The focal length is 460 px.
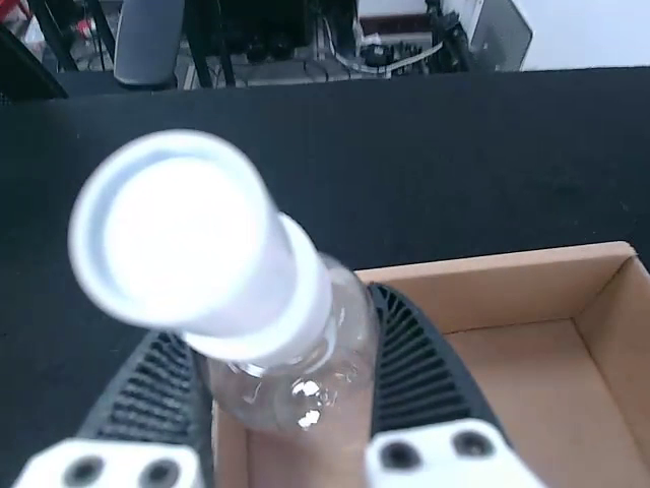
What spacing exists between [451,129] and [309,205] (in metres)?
0.101

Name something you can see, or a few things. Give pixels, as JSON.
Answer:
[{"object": "clear capped bottle", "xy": [294, 376]}]

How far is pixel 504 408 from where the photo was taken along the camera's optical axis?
18.2cm

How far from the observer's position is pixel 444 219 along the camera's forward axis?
237 millimetres

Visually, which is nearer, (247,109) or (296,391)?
(296,391)

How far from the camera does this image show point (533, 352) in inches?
7.66

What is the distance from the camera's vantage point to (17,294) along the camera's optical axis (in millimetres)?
220

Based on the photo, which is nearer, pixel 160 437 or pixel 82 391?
pixel 160 437

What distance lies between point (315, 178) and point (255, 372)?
0.543 ft

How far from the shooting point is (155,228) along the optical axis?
0.061 m

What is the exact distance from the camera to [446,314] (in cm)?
19.2

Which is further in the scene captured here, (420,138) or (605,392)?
(420,138)

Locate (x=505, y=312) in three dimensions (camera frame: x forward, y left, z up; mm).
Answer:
(195, -79, -31)

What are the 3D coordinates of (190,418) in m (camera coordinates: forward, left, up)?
(0.089, 0.025, -0.035)

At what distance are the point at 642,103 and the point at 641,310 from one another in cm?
17.9

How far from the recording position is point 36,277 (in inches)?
8.87

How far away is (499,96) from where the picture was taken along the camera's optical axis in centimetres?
29.2

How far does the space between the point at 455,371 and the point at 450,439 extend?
0.062 feet
